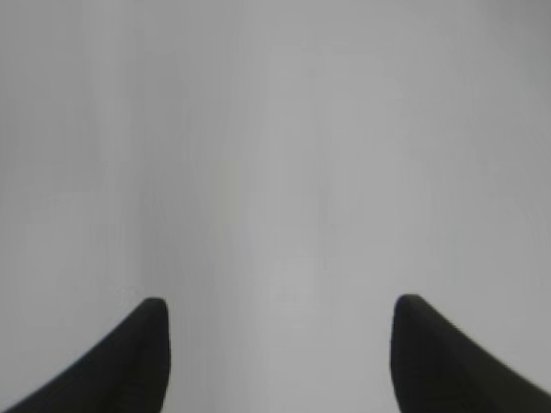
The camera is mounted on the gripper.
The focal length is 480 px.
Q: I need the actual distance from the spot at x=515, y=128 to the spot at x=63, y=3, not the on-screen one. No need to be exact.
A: Roughly 0.29 metres.
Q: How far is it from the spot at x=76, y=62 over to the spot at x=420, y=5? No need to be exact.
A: About 0.22 metres.
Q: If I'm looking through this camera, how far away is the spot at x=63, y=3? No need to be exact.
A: The spot at x=63, y=3 sits about 0.30 metres away.
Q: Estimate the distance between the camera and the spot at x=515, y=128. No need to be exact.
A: Maybe 0.30 metres.
